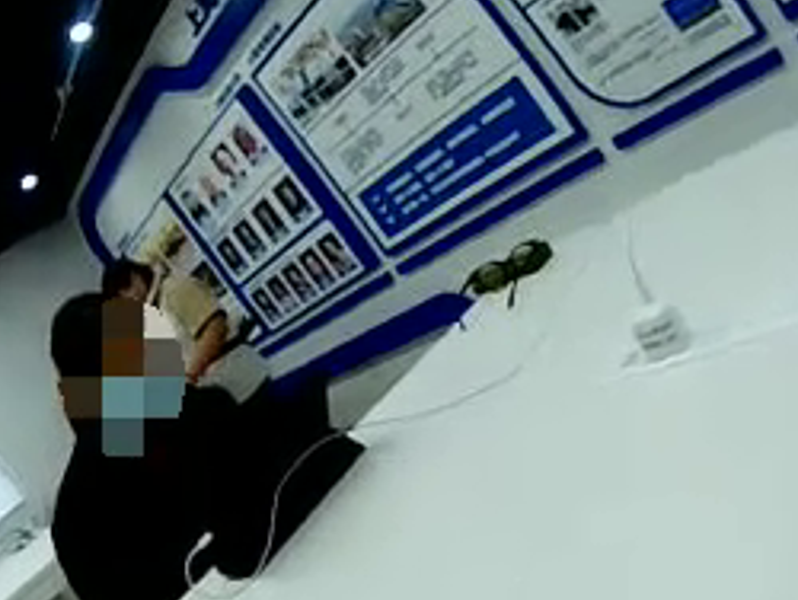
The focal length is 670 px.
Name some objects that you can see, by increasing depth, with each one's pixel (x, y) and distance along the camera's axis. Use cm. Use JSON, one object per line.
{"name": "white power adapter", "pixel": [659, 333], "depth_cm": 46.6}
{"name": "sunglasses", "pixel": [486, 279], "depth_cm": 111.7}

